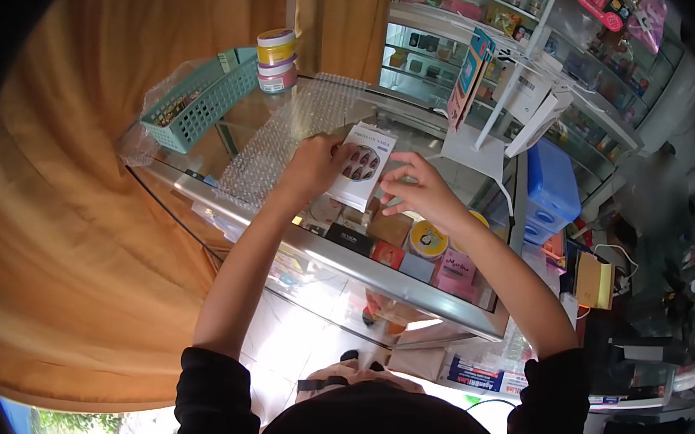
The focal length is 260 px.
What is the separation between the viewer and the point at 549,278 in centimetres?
46.4

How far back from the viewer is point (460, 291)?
0.412 metres

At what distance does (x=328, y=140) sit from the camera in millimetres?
329

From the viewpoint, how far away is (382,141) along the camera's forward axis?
368 mm

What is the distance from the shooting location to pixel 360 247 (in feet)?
1.665

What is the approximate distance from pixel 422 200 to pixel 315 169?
0.128 m

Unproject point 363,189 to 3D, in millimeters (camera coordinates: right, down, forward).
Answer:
(21, -36, 339)

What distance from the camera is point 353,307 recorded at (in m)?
1.274

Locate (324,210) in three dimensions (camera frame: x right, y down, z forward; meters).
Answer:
(-0.052, -0.014, 0.578)

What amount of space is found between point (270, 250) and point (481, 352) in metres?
0.418

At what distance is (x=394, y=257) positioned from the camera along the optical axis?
49.7 cm

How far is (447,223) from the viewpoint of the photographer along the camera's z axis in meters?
0.267

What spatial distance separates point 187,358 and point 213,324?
0.055 meters

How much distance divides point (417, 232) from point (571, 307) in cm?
46.9

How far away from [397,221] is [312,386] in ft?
1.252

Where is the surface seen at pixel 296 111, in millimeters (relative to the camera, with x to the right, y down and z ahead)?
(-97, -203, 456)

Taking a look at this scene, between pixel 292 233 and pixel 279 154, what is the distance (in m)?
0.141

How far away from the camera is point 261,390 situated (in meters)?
1.052
